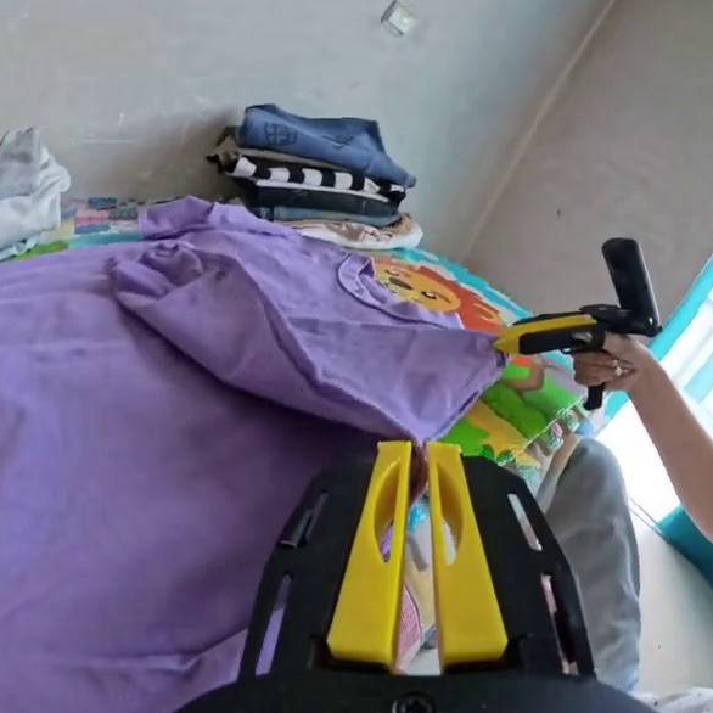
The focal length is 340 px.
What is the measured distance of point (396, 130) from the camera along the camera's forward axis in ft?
4.38

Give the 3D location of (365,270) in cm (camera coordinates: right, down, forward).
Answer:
(1.5, -17.1, 68.9)

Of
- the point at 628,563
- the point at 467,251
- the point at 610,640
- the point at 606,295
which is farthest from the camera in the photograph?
the point at 467,251

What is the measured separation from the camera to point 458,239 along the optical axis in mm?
2014

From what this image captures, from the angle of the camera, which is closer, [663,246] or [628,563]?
[628,563]

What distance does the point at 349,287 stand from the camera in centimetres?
58.5

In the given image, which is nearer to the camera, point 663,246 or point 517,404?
point 517,404

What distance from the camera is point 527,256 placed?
184.4 cm

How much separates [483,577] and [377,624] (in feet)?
0.09

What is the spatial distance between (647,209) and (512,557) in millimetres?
2059

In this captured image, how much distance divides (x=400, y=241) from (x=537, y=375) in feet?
2.14

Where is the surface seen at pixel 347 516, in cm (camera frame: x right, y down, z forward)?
(-0.3, 4.1, 8.4)

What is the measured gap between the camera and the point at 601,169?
1.45 m

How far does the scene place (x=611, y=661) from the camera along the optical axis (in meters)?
0.25

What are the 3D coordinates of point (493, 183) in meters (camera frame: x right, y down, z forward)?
(0.751, -1.073, 1.859)

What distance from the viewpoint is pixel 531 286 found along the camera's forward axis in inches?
72.61

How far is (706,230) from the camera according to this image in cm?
108.4

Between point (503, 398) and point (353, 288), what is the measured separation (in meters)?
0.30

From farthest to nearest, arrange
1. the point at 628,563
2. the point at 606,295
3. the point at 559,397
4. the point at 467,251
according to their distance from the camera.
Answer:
1. the point at 467,251
2. the point at 606,295
3. the point at 559,397
4. the point at 628,563

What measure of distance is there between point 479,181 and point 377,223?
47.48 inches

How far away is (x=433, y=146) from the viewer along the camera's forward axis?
4.877 ft

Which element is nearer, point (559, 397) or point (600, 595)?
point (600, 595)
